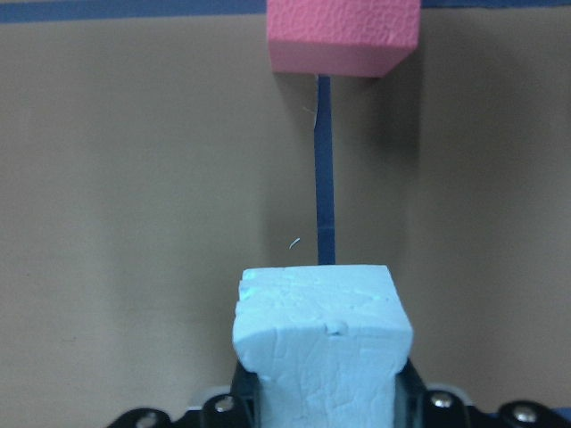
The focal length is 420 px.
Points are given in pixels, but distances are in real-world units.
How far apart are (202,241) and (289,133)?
80 mm

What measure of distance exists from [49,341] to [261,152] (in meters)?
0.173

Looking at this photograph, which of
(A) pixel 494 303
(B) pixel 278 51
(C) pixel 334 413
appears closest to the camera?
(C) pixel 334 413

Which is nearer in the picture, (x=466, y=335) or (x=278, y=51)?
(x=278, y=51)

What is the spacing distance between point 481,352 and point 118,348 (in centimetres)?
22.5

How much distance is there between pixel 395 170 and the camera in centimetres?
23.7

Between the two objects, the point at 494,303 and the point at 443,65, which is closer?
the point at 443,65

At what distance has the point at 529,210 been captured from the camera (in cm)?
24.3

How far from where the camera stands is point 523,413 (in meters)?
0.103

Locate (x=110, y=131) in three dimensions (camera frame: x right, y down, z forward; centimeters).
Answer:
(-10.0, -4.5, 22.9)

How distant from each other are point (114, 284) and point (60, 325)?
43 millimetres

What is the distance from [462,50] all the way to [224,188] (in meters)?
0.151

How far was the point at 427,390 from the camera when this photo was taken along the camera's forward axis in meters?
0.117

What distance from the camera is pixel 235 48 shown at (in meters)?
0.221

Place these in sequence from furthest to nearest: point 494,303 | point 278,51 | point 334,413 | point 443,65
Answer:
point 494,303
point 443,65
point 278,51
point 334,413

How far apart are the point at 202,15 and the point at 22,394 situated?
25.2 cm

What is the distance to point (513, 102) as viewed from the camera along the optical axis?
0.757 ft

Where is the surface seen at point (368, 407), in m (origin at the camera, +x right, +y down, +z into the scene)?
(0.024, 0.062, 0.132)

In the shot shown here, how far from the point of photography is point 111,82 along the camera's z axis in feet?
0.733

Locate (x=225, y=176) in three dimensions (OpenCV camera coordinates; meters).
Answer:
(-0.038, -0.021, 0.235)

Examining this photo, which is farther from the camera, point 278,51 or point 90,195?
point 90,195

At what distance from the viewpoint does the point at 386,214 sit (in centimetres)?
24.2

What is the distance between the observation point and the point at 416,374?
12.9cm
